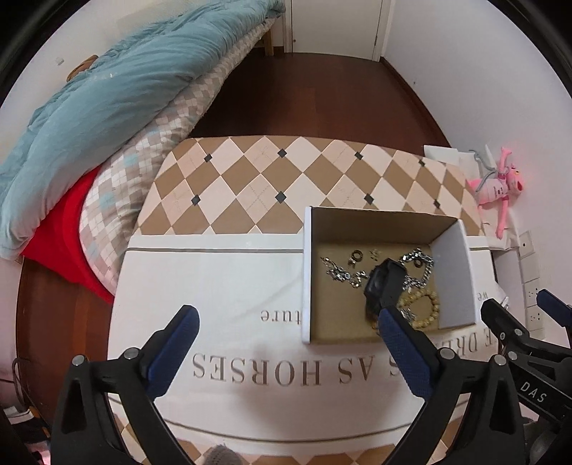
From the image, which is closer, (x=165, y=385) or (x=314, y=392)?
(x=165, y=385)

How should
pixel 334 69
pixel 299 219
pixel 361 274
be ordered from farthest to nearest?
1. pixel 334 69
2. pixel 299 219
3. pixel 361 274

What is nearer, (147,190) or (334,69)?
(147,190)

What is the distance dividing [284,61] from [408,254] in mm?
1964

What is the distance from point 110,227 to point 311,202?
32.1 centimetres

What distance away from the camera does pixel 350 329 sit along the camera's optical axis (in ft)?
0.72

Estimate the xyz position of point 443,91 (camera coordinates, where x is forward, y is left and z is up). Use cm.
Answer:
(78.1, -89.7, 87.1)

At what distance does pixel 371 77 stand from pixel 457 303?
1.87 meters

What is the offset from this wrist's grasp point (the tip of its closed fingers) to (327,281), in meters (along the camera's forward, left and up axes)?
(0.110, -0.045, -0.008)

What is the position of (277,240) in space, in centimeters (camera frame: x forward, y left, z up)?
(26.4, 1.2, 0.3)

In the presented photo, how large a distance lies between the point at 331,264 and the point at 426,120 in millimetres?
1423

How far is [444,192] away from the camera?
0.29m

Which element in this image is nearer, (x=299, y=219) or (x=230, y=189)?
(x=299, y=219)

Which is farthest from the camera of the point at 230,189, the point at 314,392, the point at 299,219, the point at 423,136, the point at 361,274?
the point at 423,136

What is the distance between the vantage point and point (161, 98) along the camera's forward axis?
0.33m

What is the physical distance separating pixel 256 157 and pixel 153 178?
212 mm

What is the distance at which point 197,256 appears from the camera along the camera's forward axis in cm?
25.7

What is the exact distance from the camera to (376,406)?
181 millimetres

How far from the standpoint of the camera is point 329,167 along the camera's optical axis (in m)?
0.31

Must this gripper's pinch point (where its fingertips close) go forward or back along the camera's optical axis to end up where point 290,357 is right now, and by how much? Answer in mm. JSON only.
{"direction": "forward", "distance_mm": 80}

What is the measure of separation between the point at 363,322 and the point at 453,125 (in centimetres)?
122.2

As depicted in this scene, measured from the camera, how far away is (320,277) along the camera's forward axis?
0.798 feet

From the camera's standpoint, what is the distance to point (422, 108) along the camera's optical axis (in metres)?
1.06

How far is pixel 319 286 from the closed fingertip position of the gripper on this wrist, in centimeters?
11.5

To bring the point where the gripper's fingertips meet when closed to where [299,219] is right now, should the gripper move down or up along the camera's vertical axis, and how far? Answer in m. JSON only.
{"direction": "up", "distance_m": 0.064}

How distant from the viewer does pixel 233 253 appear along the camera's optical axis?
25.8 centimetres

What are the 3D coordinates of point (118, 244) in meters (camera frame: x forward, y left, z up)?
(0.280, 0.275, -0.002)
